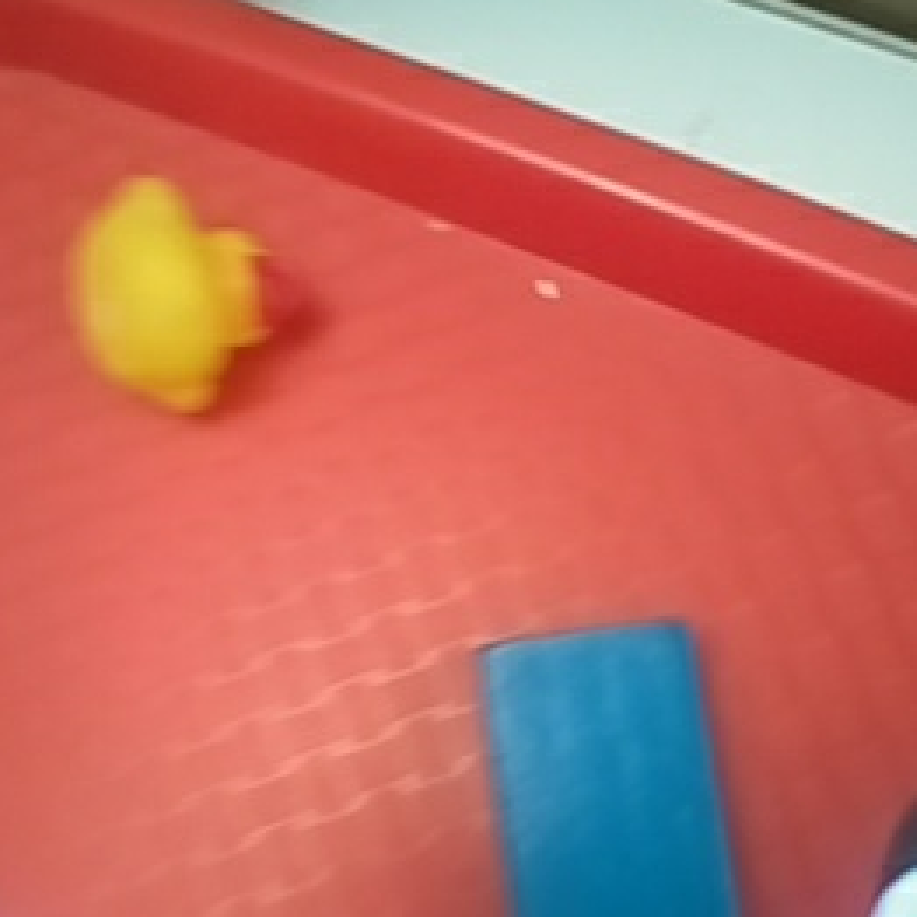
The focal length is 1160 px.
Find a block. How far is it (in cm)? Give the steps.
Pixel: (621, 866)
Opposite edges: (509, 884), (734, 853)
Apparent span = √((734 − 509)² + (884 − 853)²) = 227 px
True span ≈ 3.0 cm
Depth = focal length × true span ÷ apparent span = 1160 × 3.0 ÷ 227 = 15.3 cm
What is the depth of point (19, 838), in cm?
17.7
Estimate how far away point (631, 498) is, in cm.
17.6
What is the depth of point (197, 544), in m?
0.183
